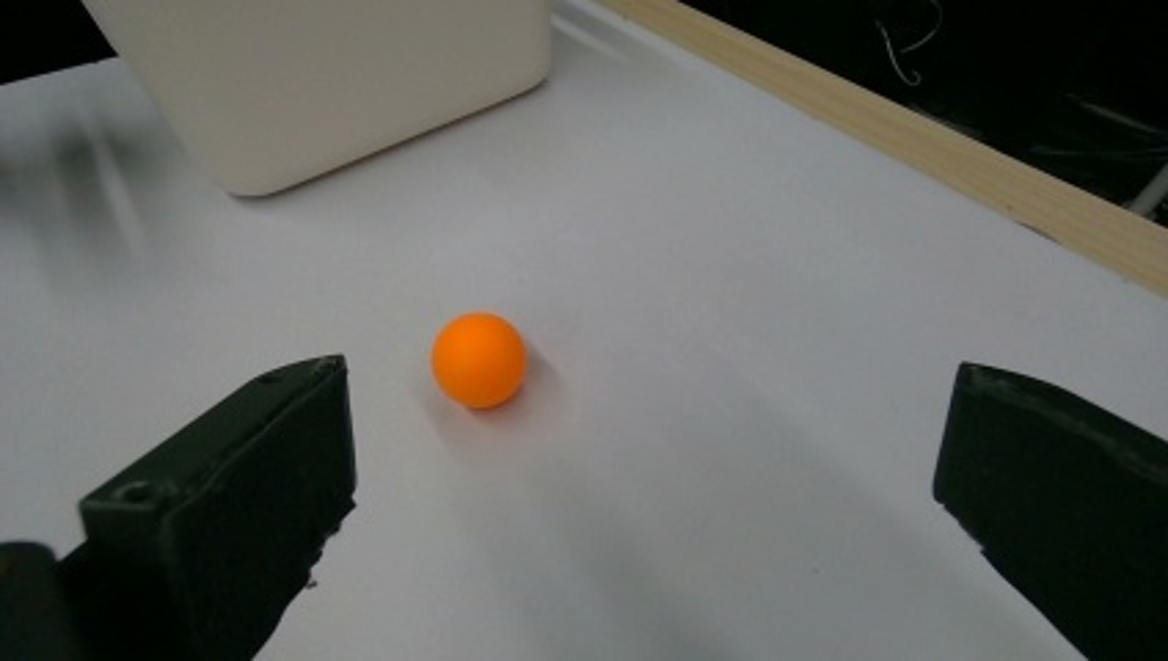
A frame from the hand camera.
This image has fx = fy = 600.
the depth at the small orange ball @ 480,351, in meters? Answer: 0.239 m
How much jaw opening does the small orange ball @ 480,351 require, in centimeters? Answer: 3.6 cm
